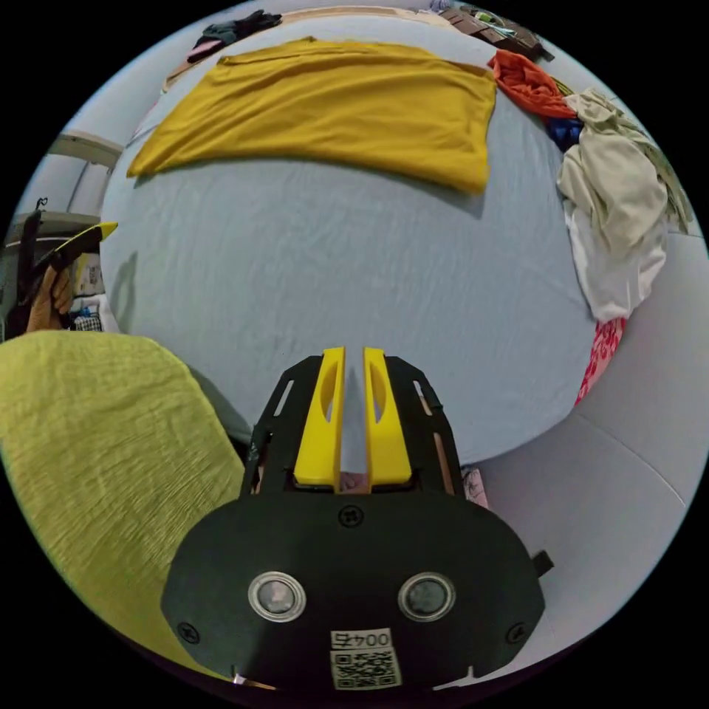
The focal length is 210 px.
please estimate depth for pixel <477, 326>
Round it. Somewhere near 17cm.
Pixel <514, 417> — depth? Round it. Looks like 18cm.
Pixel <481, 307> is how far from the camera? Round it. 17cm, roughly.
